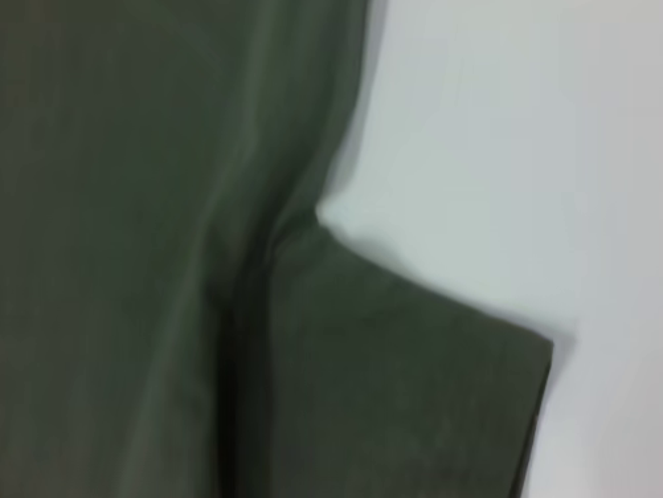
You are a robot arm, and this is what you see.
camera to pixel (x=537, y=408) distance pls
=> 9.6 in
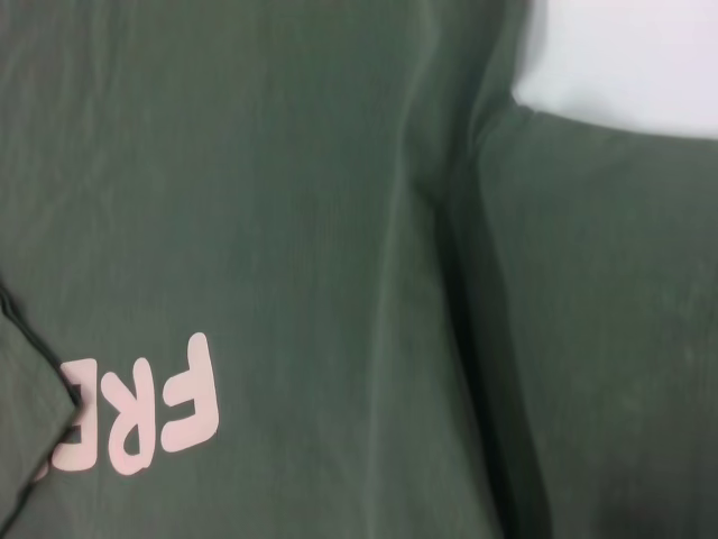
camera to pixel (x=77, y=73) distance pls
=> 15.1 in
